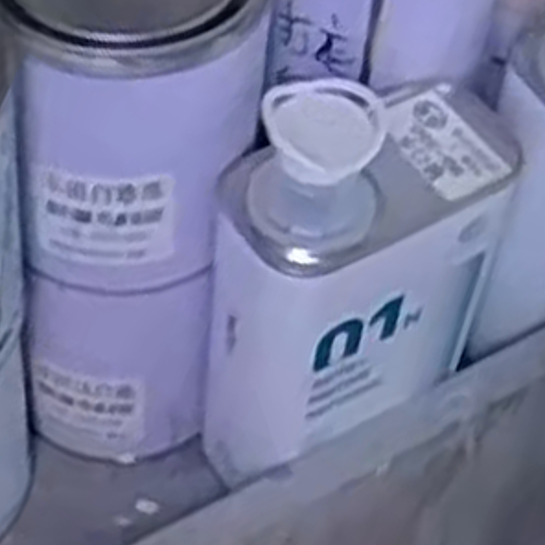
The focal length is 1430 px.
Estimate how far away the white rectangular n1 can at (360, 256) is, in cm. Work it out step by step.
Edges: (288, 83), (288, 461)
Real size ≈ 14.9 cm
Size in pixels = 461 − 83 = 378 px
Depth = focal length × real size ÷ size in pixels = 1430 × 14.9 ÷ 378 = 56.4 cm
